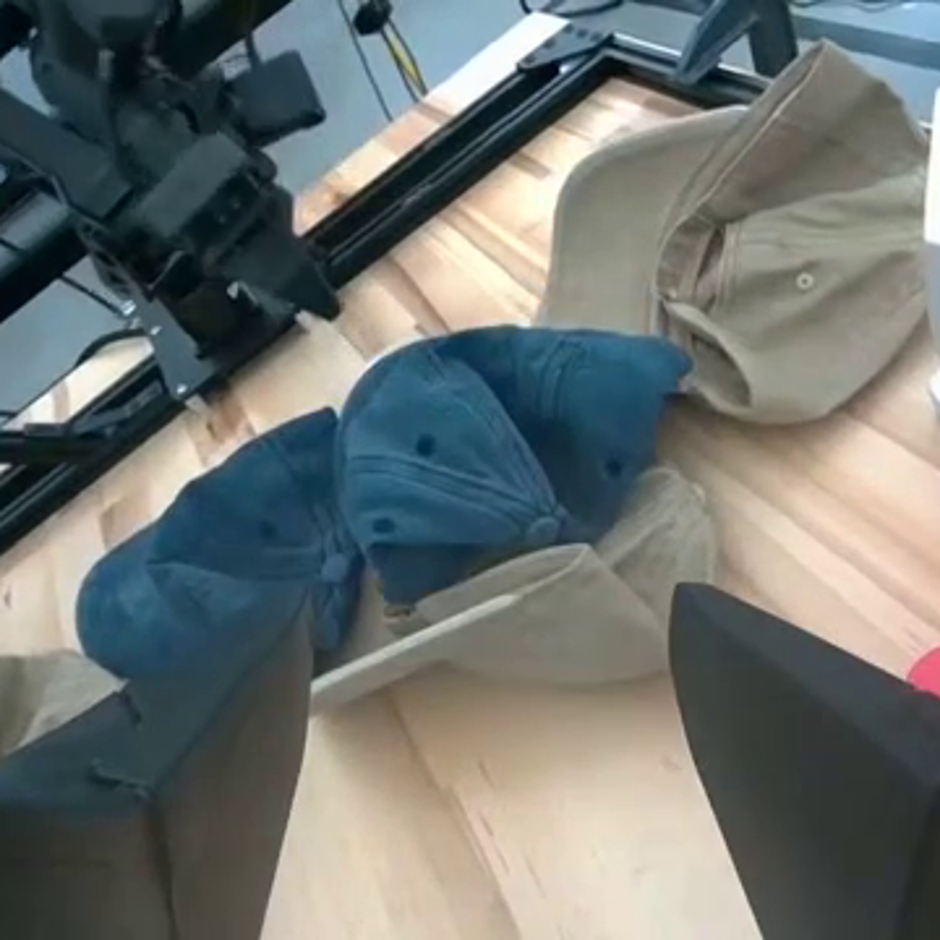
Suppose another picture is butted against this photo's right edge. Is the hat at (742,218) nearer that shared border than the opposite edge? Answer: yes
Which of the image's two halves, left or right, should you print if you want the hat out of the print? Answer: left
